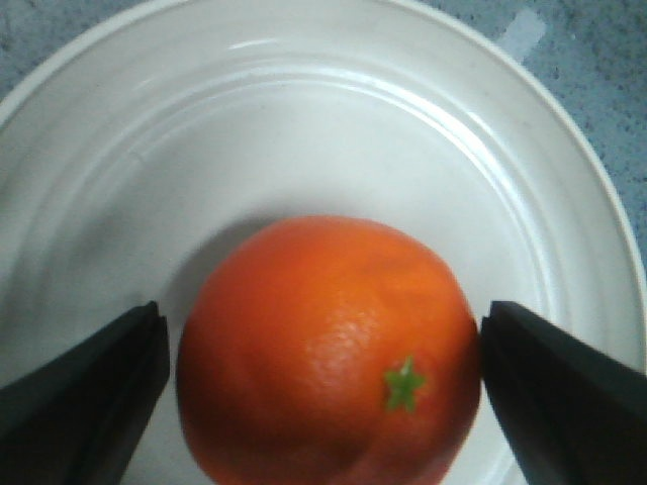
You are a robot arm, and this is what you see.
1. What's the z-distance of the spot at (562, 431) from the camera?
7.8 cm
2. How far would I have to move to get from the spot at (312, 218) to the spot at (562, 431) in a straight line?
6.4 cm
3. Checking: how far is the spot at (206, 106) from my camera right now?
15.0 cm
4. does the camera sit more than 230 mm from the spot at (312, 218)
no
